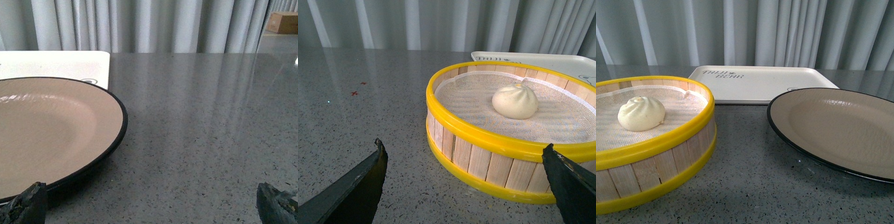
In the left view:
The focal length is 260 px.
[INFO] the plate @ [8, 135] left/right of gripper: left
